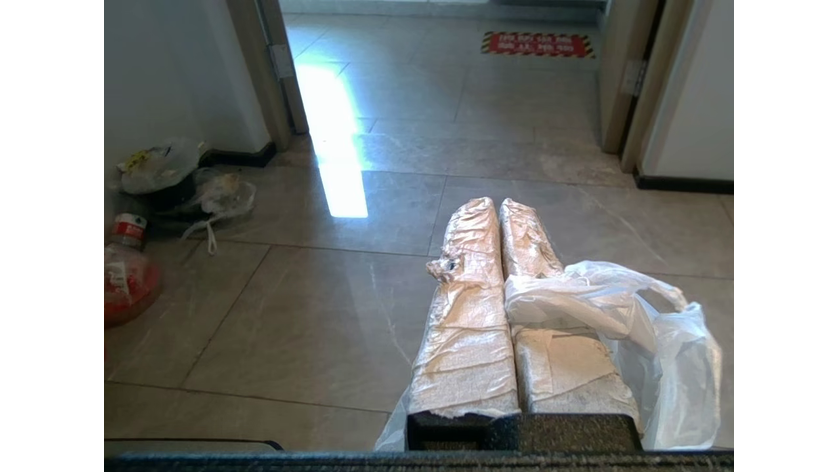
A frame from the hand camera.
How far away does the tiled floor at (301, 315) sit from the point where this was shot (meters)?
Approximately 0.98 metres.
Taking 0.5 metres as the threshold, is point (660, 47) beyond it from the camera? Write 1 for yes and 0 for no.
1
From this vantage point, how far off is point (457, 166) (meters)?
Approximately 1.41 metres.
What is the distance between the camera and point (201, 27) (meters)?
Approximately 1.21 metres.
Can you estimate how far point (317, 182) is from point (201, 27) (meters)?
Approximately 0.51 metres.
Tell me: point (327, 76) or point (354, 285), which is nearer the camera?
Point (354, 285).
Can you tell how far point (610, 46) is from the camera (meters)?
Approximately 1.60 metres.
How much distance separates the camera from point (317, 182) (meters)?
Approximately 1.38 metres.
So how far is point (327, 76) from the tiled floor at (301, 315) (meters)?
Approximately 1.48 metres.
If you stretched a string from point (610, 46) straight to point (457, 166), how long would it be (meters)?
Approximately 0.83 metres.
